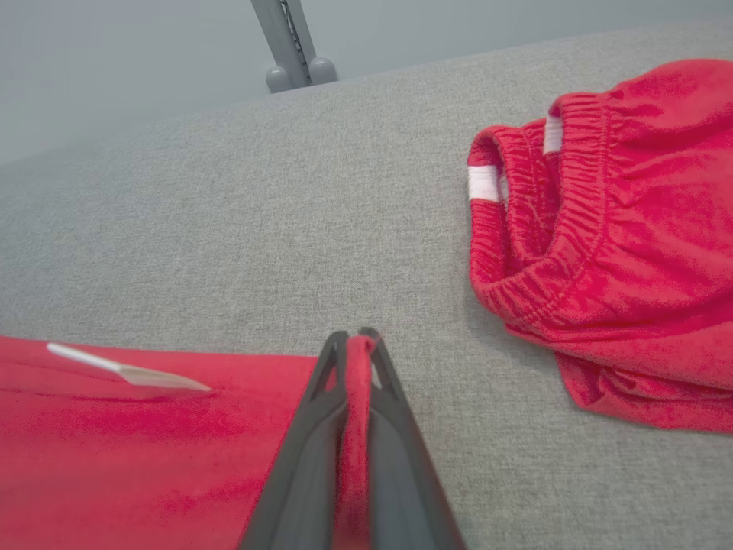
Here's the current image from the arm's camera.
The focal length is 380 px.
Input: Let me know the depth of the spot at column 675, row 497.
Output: about 0.119 metres
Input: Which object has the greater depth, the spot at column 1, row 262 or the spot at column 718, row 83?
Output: the spot at column 1, row 262
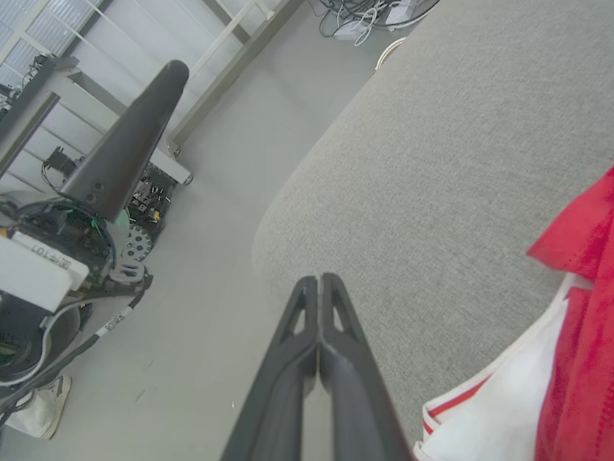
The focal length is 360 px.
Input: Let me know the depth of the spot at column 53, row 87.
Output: about 1.830 metres
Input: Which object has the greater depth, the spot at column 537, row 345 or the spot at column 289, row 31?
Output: the spot at column 289, row 31
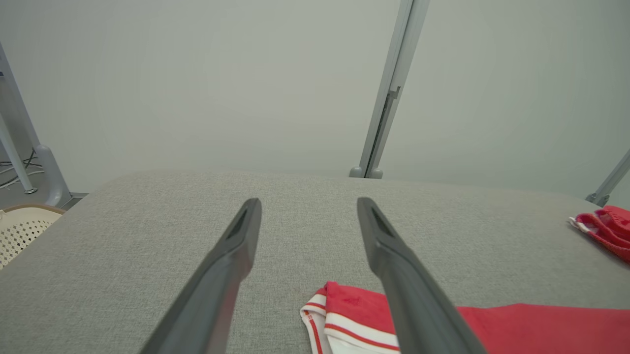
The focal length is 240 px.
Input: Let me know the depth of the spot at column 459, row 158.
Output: about 0.818 metres
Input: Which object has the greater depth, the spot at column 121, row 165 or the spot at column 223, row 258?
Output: the spot at column 121, row 165
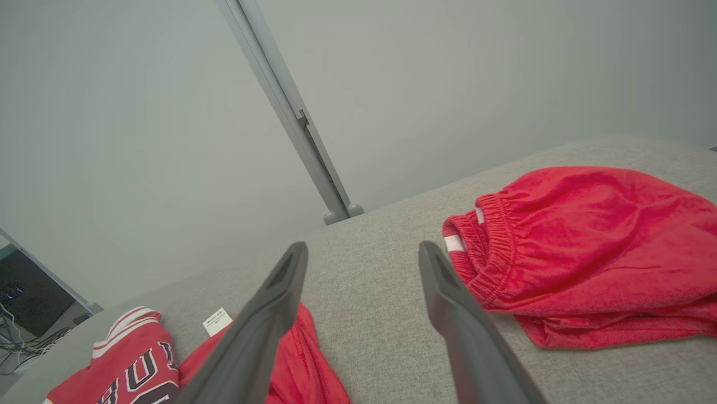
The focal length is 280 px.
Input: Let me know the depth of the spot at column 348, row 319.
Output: about 0.240 metres
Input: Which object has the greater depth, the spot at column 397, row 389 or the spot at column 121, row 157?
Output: the spot at column 121, row 157
